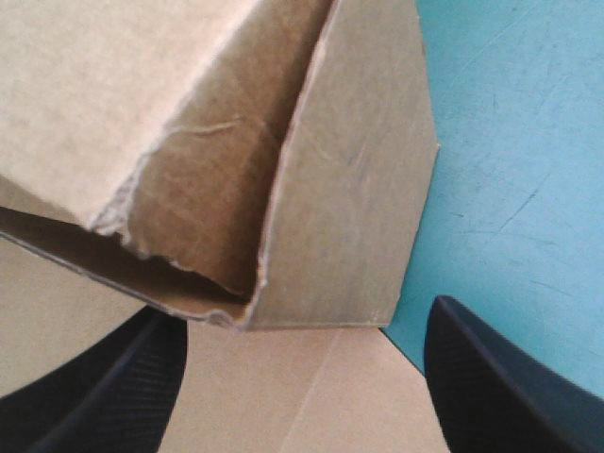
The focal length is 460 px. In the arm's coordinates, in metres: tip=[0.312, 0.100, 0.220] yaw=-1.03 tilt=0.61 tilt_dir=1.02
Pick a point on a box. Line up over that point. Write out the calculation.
Box: pixel (336, 391)
Where the gripper would land: (382, 307)
Error right in the picture ≈ -0.026 m
Error up in the picture ≈ -0.046 m
Picture right, in the arm's axes = (cos(yaw), sin(yaw)) = (cos(-1.03), sin(-1.03)) = (0.515, -0.857)
Picture up, in the arm's axes = (-sin(yaw), cos(yaw)) = (0.857, 0.515)
Move = error right × picture right + error up × picture up = -0.026 × (0.515, -0.857) + (-0.046) × (0.857, 0.515) = (-0.053, -0.001) m
Target = tip + move = (0.312, 0.100) + (-0.053, -0.001) = (0.259, 0.099) m
Distance to move = √((-0.053)² + (-0.001)²) = 0.053 m
Lined up before moving (within 0.02 m)? 0.053 ≥ 0.02, so no
